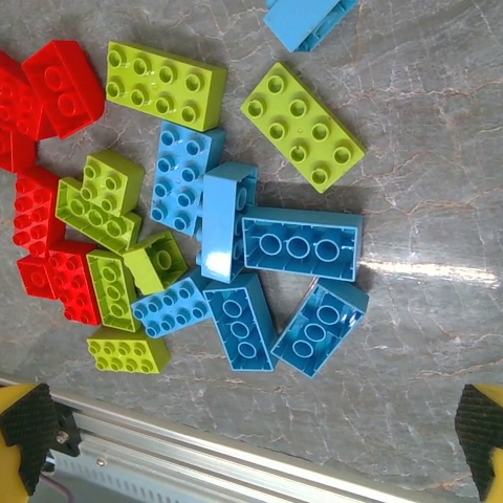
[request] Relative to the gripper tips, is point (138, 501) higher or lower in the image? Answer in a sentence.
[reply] In the image, point (138, 501) appears lower than the gripper tips.
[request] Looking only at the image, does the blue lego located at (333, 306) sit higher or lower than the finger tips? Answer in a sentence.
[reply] In the image, the blue lego located at (333, 306) appears higher than the finger tips.
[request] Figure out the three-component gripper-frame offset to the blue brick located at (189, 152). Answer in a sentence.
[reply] The move is 3.5 cm to the left, 2.1 cm up and 15.8 cm forward.
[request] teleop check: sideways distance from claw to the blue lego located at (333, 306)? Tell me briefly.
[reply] About 4.5 cm to the right, I think.
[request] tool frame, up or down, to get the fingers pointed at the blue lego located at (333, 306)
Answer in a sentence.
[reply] To aim directly at the blue lego located at (333, 306), the end effector must shift, in its own frame, down.
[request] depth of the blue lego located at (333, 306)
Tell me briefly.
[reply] About 23.1 cm.
